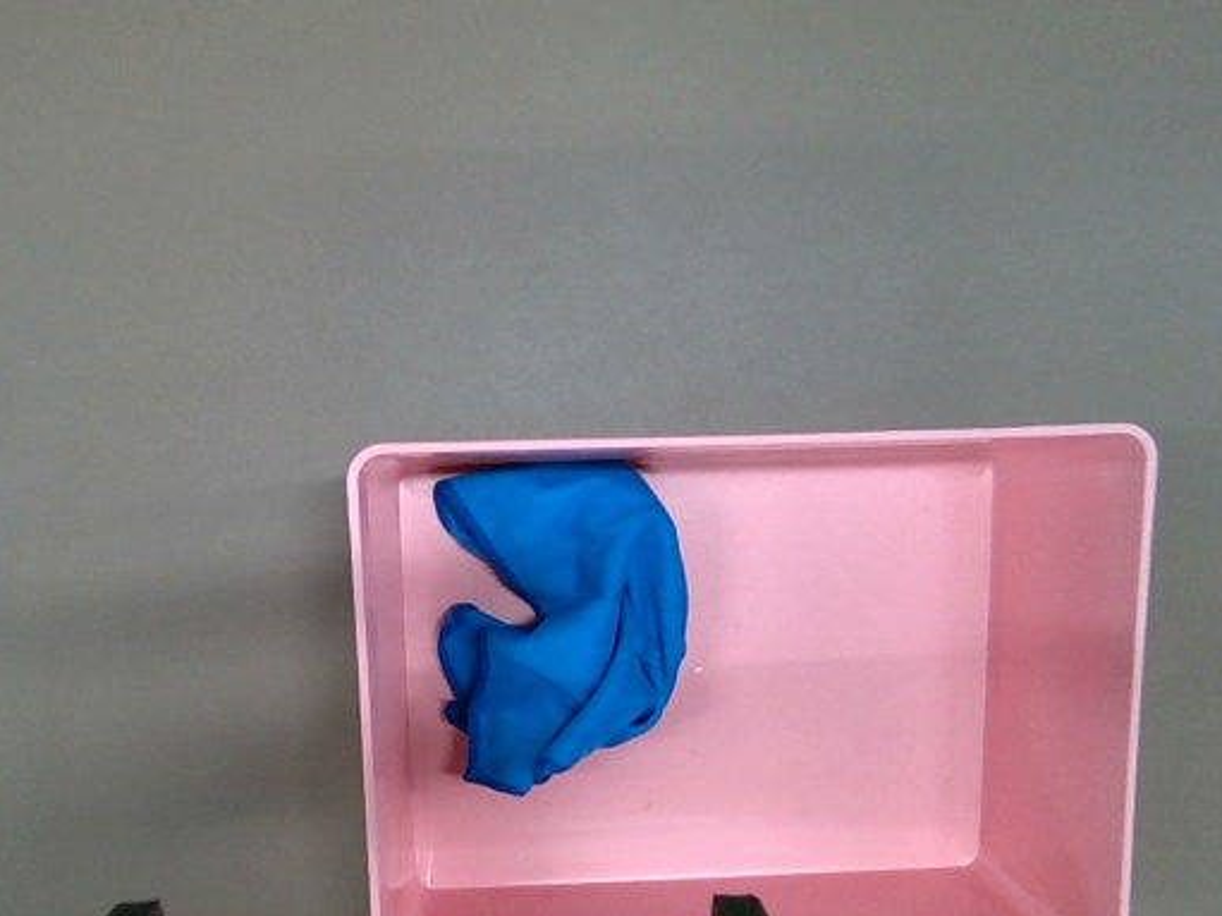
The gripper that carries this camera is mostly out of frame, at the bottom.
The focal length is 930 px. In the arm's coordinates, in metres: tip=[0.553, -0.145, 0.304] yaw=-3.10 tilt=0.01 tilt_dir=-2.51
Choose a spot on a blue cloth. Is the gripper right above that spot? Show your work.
Blue cloth: pixel (577, 536)
Spot straight below the gripper: (469, 632)
Offset right in the image ≈ 0.051 m
Offset up in the image ≈ 0.048 m
Image right, in the arm's axes = (cos(yaw), sin(yaw)) = (cos(-3.10), sin(-3.10)) = (-0.999, -0.042)
Image up, in the arm's axes = (-sin(yaw), cos(yaw)) = (0.042, -0.999)
Move = offset right · image right + offset up · image up = 0.051 · (-0.999, -0.042) + 0.048 · (0.042, -0.999) = (-0.049, -0.050) m
Target = tip + move = (0.553, -0.145) + (-0.049, -0.050) = (0.504, -0.195) m
Distance to move = √((-0.049)² + (-0.050)²) = 0.070 m
Lined up (within 0.02 m)? 0.070 ≥ 0.02, so no
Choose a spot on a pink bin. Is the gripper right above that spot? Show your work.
Pink bin: pixel (890, 752)
Spot straight below the gripper: (469, 632)
Offset right in the image ≈ 0.218 m
Offset up in the image ≈ -0.068 m
Image right, in the arm's axes = (cos(yaw), sin(yaw)) = (cos(-3.10), sin(-3.10)) = (-0.999, -0.042)
Image up, in the arm's axes = (-sin(yaw), cos(yaw)) = (0.042, -0.999)
Move = offset right · image right + offset up · image up = 0.218 · (-0.999, -0.042) + (-0.068) · (0.042, -0.999) = (-0.221, 0.059) m
Target = tip + move = (0.553, -0.145) + (-0.221, 0.059) = (0.332, -0.086) m
Distance to move = √((-0.221)² + 0.059²) = 0.229 m
Lined up (within 0.02 m)? 0.229 ≥ 0.02, so no
